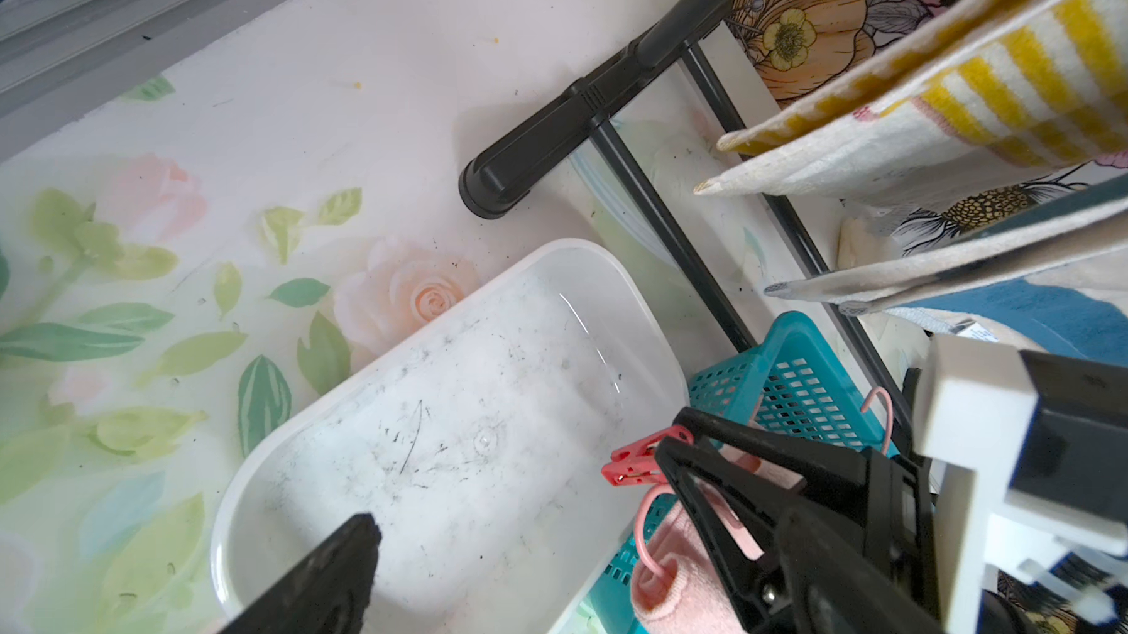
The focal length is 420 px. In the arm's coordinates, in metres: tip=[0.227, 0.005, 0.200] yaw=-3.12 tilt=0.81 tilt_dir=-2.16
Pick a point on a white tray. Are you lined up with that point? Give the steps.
White tray: pixel (462, 441)
Where the gripper would land, going straight down: (425, 436)
Gap right in the picture ≈ 0.023 m
Gap up in the picture ≈ -0.004 m
Picture right, in the arm's axes = (cos(yaw), sin(yaw)) = (cos(-3.12), sin(-3.12)) = (-1.000, -0.022)
Picture up, in the arm's axes = (-sin(yaw), cos(yaw)) = (0.022, -1.000)
Move = gap right × picture right + gap up × picture up = 0.023 × (-1.000, -0.022) + (-0.004) × (0.022, -1.000) = (-0.023, 0.003) m
New position = tip + move = (0.227, 0.005) + (-0.023, 0.003) = (0.204, 0.008) m
Length of the move = √((-0.023)² + 0.003²) = 0.023 m
Lined up (within 0.02 m)? 0.023 ≥ 0.02, so no
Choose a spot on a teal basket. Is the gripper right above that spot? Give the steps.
Teal basket: pixel (784, 383)
Where the gripper would land, going straight down: (425, 436)
Gap right in the picture ≈ 0.276 m
Gap up in the picture ≈ 0.026 m
Picture right, in the arm's axes = (cos(yaw), sin(yaw)) = (cos(-3.12), sin(-3.12)) = (-1.000, -0.022)
Picture up, in the arm's axes = (-sin(yaw), cos(yaw)) = (0.022, -1.000)
Move = gap right × picture right + gap up × picture up = 0.276 × (-1.000, -0.022) + 0.026 × (0.022, -1.000) = (-0.275, -0.032) m
New position = tip + move = (0.227, 0.005) + (-0.275, -0.032) = (-0.048, -0.027) m
Length of the move = √((-0.275)² + (-0.032)²) = 0.277 m
Lined up (within 0.02 m)? 0.277 ≥ 0.02, so no
